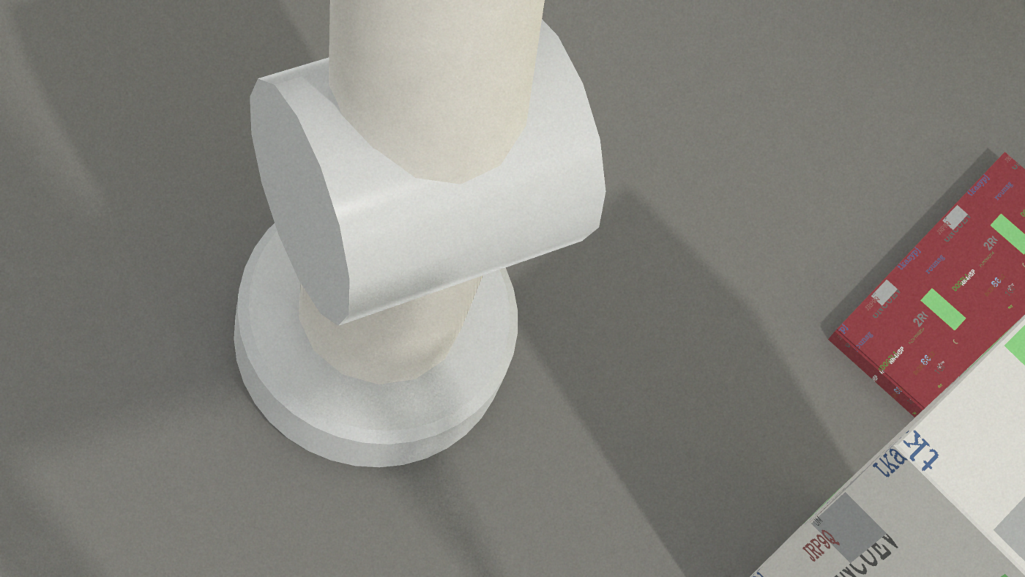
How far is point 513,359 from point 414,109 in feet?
0.77

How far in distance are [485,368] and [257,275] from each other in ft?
0.32

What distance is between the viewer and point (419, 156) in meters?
0.58

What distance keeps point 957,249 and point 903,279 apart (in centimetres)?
3.1

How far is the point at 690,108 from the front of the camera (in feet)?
2.79

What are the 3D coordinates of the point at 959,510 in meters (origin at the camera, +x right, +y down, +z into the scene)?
(0.134, 0.066, 0.571)

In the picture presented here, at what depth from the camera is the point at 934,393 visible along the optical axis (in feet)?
2.63

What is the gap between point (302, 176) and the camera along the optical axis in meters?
0.61

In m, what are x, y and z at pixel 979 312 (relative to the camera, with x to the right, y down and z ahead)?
(0.202, 0.010, 0.824)

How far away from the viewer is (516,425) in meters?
0.77

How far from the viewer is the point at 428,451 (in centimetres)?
74.8

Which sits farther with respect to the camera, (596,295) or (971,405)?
(596,295)

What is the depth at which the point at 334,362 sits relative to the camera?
2.385ft

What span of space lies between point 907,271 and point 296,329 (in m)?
0.27

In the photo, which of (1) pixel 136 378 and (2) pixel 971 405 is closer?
(2) pixel 971 405

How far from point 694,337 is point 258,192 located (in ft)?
0.63

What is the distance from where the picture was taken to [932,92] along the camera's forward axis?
88.0 cm

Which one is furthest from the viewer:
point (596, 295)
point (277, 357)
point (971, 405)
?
point (596, 295)

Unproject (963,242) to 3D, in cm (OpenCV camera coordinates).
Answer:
(19.8, -2.0, 83.7)

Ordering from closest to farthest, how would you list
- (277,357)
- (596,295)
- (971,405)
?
(971,405), (277,357), (596,295)

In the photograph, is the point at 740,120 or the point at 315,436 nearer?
the point at 315,436

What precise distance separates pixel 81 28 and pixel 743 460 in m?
0.33

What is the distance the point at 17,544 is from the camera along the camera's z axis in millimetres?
716
